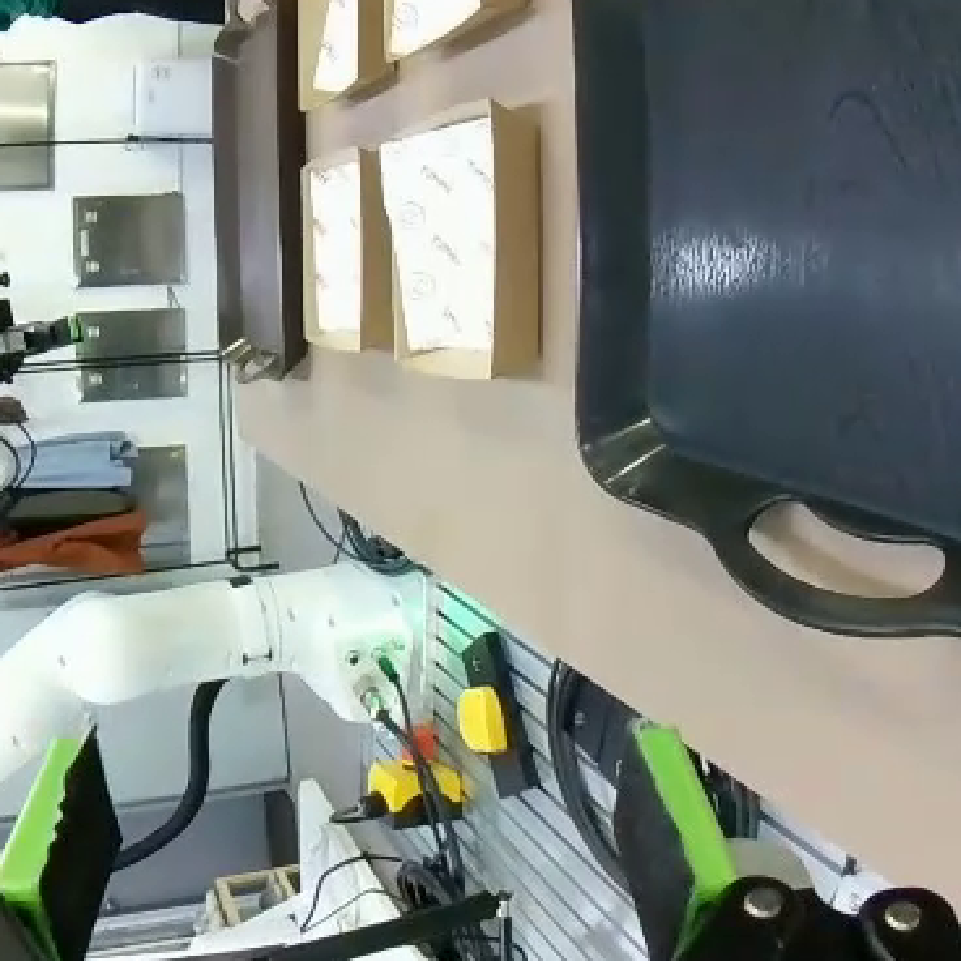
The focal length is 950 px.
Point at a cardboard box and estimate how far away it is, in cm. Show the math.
Position in the image: (348, 246)
Opposite edges: (348, 152), (348, 348)
Apparent span = 348 - 152 = 196 px
True span ≈ 14.7 cm
Depth = focal length × true span / apparent span = 950 × 14.7 / 196 = 71.2 cm
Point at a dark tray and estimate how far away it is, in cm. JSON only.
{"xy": [876, 87], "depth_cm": 25.0}
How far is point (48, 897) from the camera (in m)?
0.109
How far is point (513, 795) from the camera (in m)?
0.841
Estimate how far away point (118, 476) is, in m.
4.412
